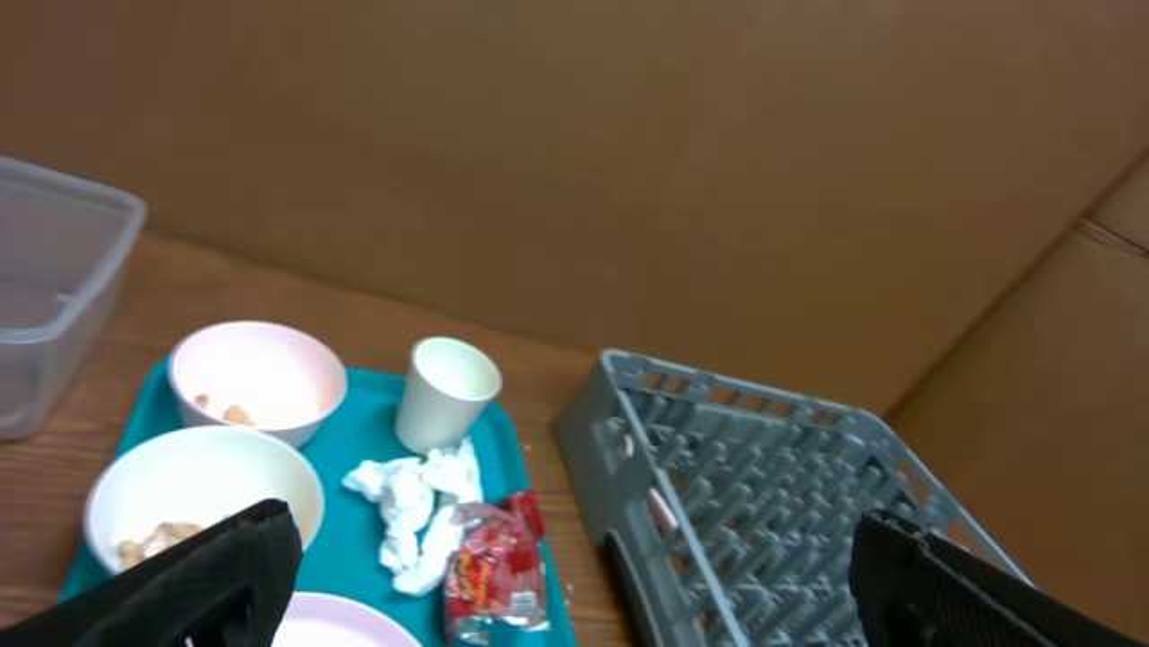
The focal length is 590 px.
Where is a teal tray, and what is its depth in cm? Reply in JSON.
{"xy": [342, 568], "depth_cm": 39.1}
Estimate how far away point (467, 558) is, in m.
0.41
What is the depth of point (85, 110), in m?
0.50
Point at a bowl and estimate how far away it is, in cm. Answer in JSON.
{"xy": [205, 469], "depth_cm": 36.8}
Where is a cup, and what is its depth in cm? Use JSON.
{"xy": [453, 365], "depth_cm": 51.0}
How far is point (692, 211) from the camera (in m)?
0.71
